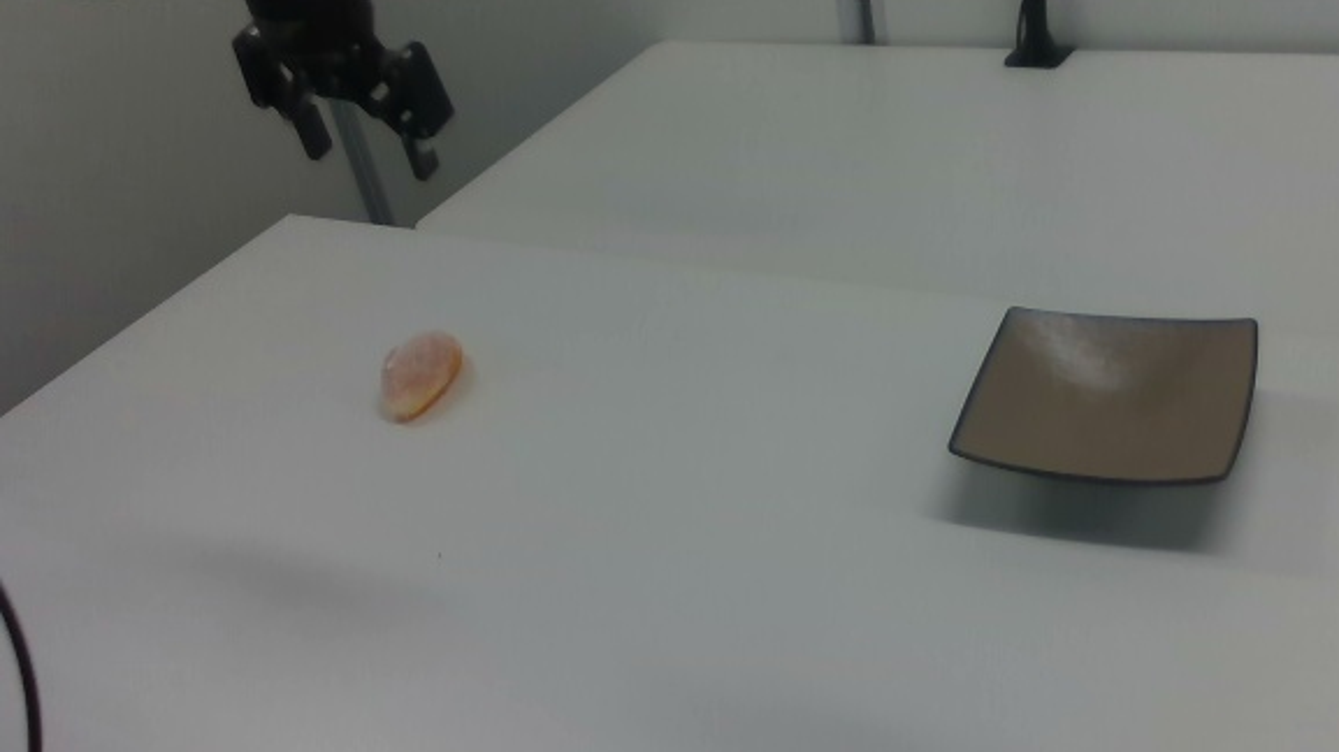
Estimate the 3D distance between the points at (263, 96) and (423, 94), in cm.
13.8
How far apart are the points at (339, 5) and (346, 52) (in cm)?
3.9
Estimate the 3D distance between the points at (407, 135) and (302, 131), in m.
0.10
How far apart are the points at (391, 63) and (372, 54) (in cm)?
2.6
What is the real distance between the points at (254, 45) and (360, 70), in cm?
8.8
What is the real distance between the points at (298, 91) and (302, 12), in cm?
9.2
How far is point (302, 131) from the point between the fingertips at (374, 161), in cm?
5.4
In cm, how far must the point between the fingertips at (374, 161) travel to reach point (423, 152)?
5.9
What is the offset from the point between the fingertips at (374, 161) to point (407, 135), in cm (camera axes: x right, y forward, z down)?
3.7, -5.5, -1.0
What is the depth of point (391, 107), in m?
0.96
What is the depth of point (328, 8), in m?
0.90
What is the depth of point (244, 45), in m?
0.97
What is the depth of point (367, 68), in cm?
93.9
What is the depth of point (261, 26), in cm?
91.4
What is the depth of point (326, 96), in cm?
97.6
